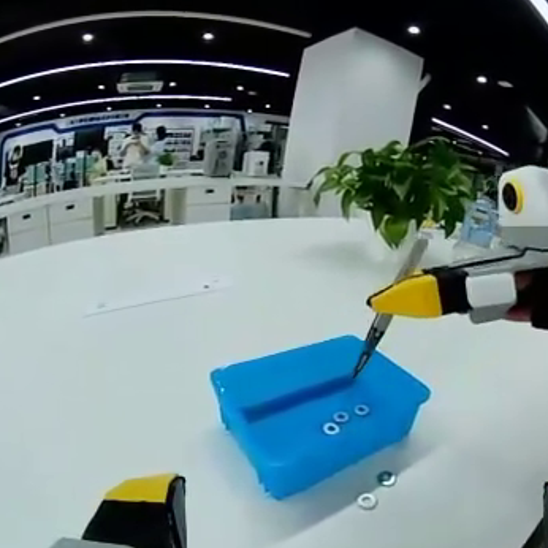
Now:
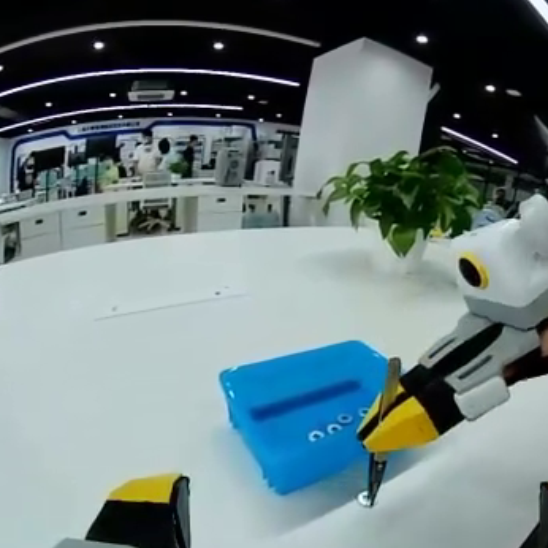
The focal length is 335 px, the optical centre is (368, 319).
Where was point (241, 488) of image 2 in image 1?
[236, 492]
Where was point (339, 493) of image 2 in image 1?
[337, 496]
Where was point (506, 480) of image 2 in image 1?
[505, 478]
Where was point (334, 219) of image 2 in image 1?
[325, 210]
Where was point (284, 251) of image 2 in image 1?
[274, 242]
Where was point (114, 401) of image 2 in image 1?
[103, 402]
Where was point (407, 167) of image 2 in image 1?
[399, 157]
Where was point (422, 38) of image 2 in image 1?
[414, 29]
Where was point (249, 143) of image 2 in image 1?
[238, 134]
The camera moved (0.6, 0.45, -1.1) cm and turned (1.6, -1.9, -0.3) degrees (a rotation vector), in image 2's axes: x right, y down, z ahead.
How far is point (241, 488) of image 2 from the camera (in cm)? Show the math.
Match in image 1: (236, 492)
Lens distortion: too large to triangulate
Depth by eye ≈ 23.0 cm
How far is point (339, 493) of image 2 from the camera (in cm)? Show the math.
Match in image 1: (337, 496)
Lens distortion: too large to triangulate
Depth by eye ≈ 24.7 cm
